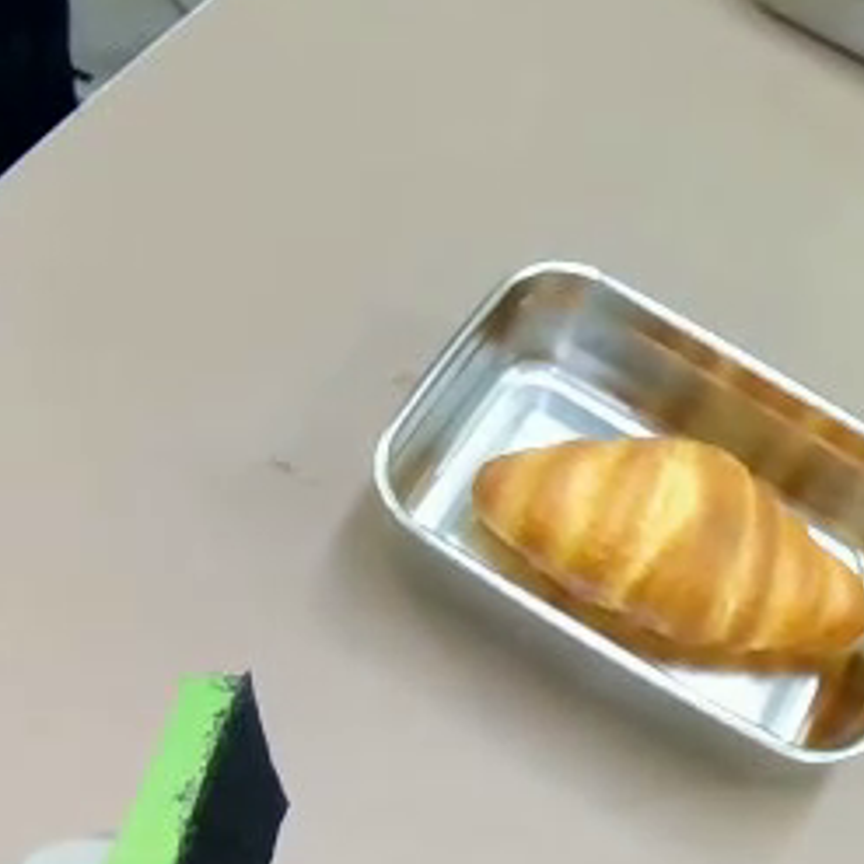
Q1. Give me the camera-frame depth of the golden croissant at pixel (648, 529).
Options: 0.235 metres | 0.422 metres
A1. 0.422 metres

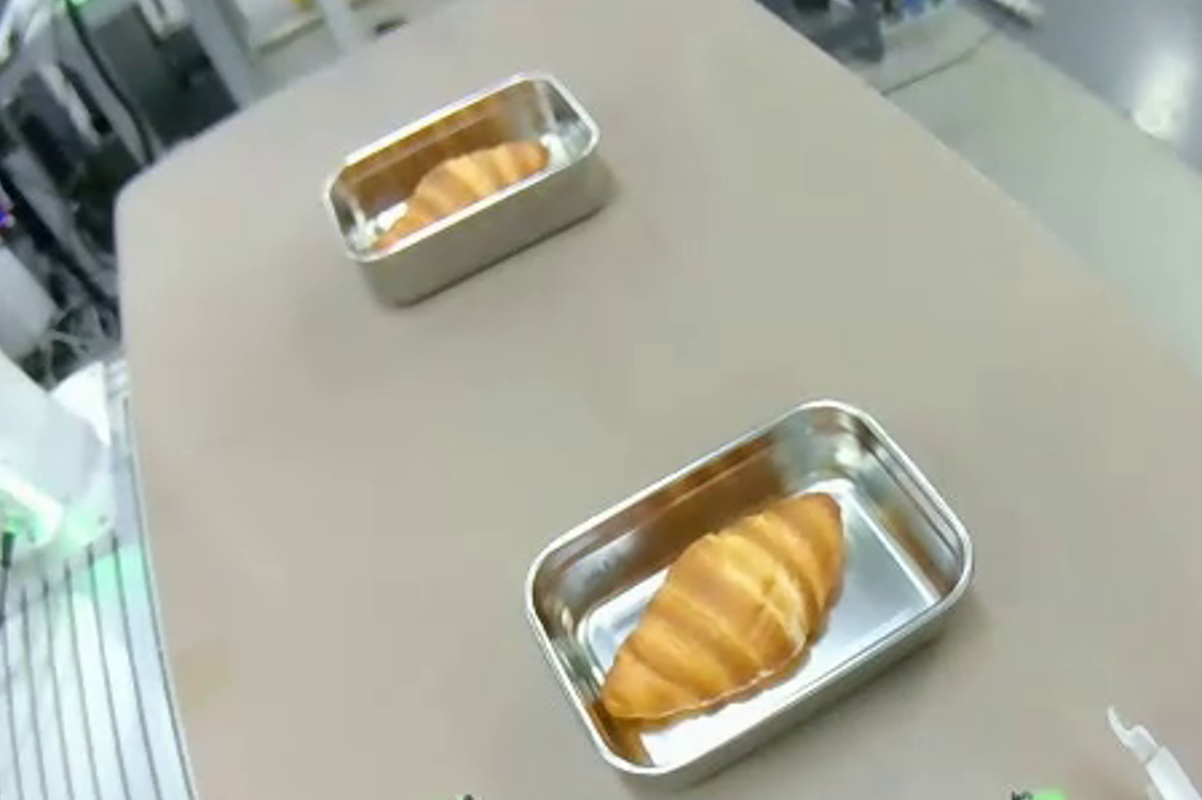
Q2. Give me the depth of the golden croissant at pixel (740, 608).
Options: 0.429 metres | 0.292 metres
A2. 0.429 metres

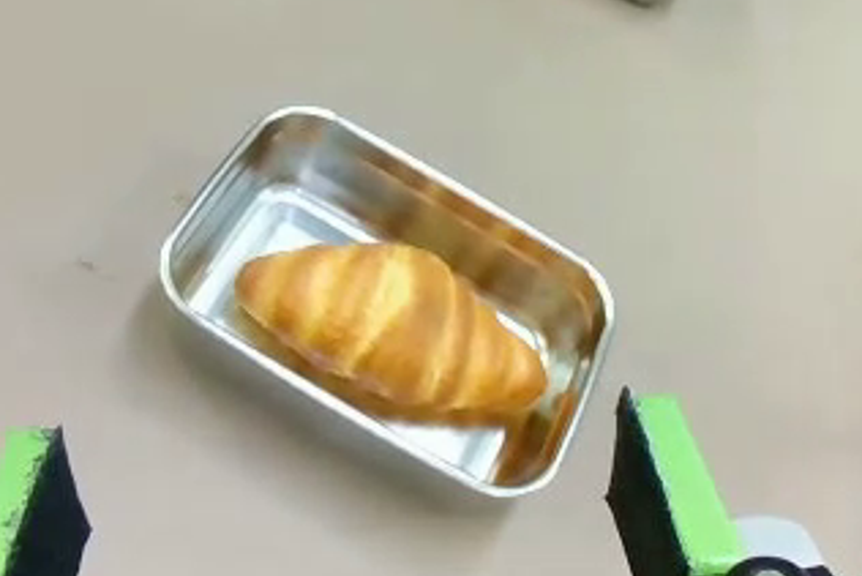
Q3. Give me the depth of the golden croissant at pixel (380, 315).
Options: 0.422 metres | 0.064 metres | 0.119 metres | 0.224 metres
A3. 0.422 metres

